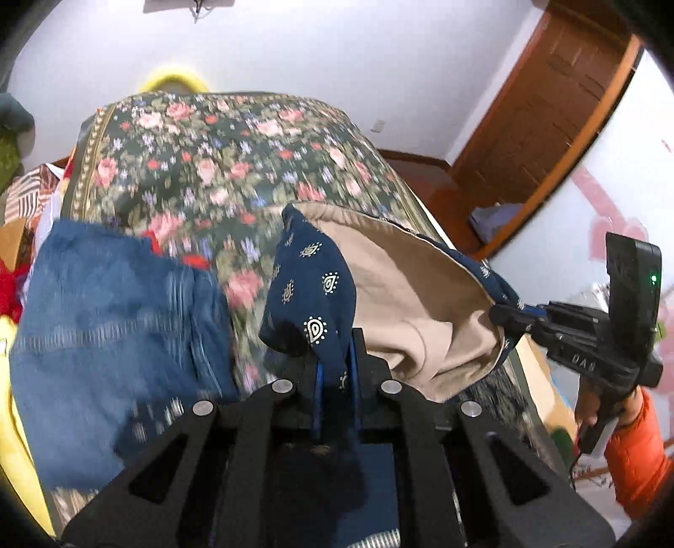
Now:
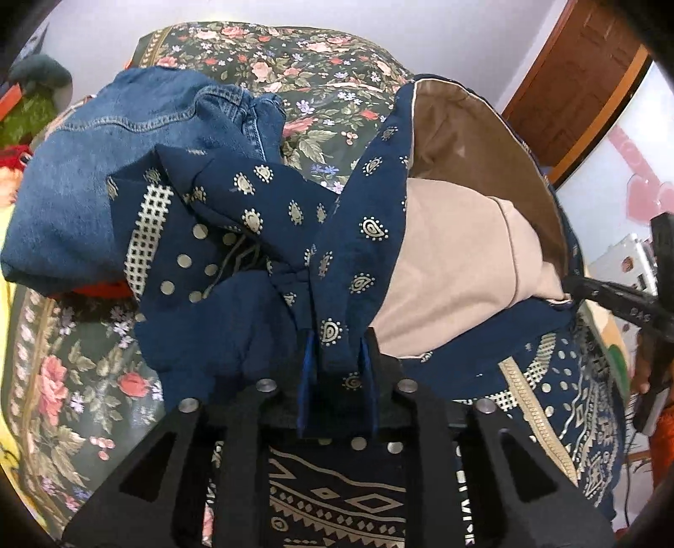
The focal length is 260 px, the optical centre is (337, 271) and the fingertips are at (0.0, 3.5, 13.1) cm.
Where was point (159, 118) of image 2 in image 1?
[109, 325]
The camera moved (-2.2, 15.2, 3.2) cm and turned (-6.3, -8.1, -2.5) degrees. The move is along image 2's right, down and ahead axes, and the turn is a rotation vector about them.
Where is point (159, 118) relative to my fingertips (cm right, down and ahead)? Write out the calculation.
Same point in image 1: (109, 325)
Lens distortion: too large to triangulate
Depth by eye ≈ 15.2 cm
Right of the camera ≈ -15.2 cm
Down from the camera ≈ -13.0 cm
From the fingertips = (right, down, depth) − fingertips = (-15.2, -13.0, 15.2) − (0.0, 3.5, 13.1) = (-15.2, -16.5, 2.1) cm
Between the fingers? no
